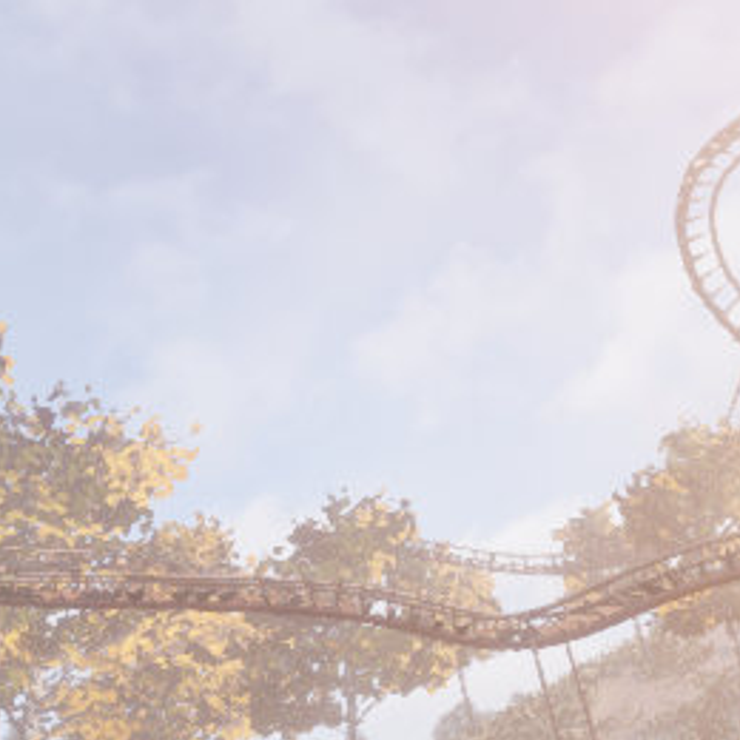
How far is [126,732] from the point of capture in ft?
221

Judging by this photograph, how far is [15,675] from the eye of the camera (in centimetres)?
6144

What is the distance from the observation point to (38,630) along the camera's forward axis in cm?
6304

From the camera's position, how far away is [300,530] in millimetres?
68911

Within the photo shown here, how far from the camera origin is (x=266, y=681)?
70.5 meters

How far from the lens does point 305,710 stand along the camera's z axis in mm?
64086

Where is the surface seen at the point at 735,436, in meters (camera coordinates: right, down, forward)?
(19.66, 3.28, 48.05)

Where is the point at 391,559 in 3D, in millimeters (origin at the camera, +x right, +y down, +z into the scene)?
(2025, 12411, 67494)

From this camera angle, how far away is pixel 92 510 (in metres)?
74.8

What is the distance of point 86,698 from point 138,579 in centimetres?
3100

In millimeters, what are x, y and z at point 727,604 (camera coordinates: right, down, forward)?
(19634, 12239, 50673)

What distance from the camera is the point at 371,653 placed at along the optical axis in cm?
6110

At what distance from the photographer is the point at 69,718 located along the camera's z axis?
6817 centimetres
